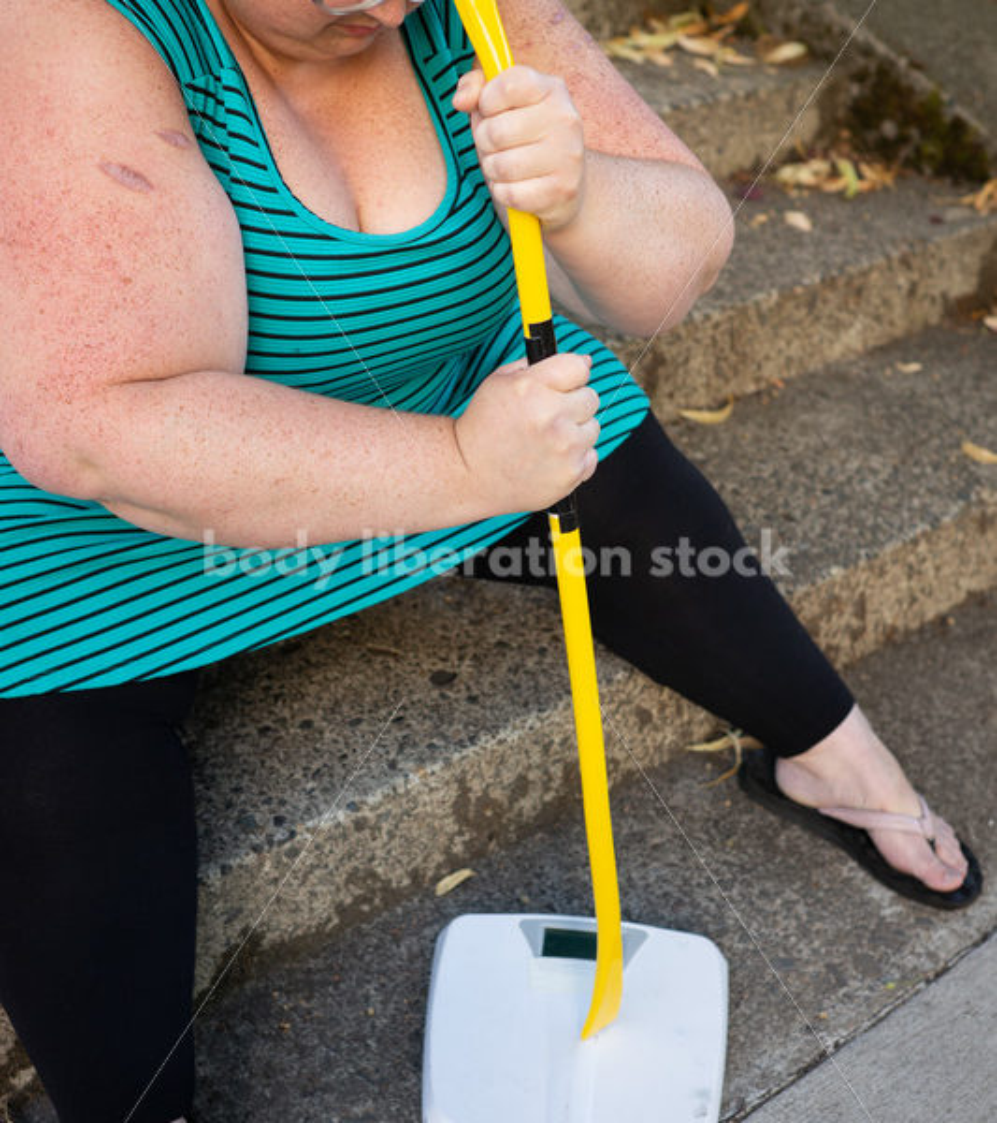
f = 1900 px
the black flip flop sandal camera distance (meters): 1.67
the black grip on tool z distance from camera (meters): 1.26
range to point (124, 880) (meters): 1.34
